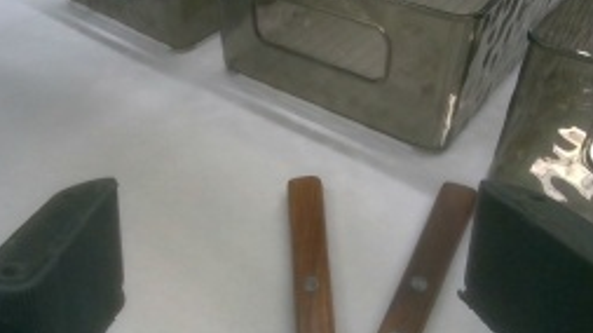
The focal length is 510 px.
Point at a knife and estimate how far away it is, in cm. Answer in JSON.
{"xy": [401, 327], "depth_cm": 18.2}
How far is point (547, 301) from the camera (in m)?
0.080
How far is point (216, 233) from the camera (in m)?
0.233
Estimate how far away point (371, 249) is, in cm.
22.0
